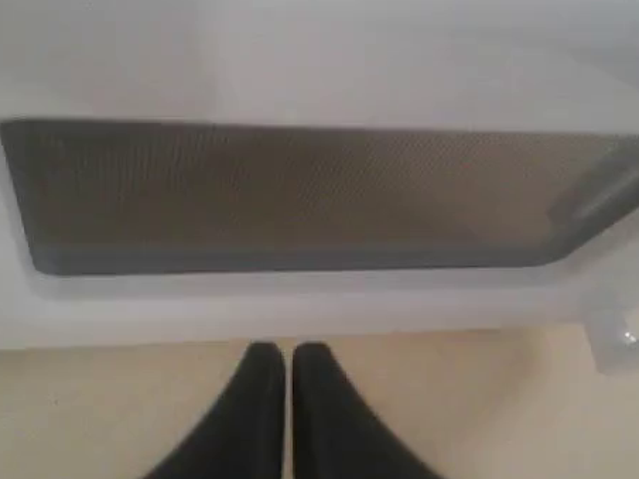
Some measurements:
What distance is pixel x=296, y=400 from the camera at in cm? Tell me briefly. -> Maybe 9.9 cm.
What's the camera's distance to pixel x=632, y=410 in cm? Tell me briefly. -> Looks like 39.8 cm.
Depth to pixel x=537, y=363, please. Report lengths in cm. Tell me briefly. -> Maybe 39.7 cm.
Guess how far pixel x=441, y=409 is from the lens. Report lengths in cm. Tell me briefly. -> About 37.1 cm.
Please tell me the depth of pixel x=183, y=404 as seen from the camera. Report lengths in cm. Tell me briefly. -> 33.9 cm from the camera.
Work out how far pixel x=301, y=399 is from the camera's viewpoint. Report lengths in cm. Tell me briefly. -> 9.6 cm from the camera.
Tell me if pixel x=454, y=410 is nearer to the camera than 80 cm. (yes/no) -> Yes
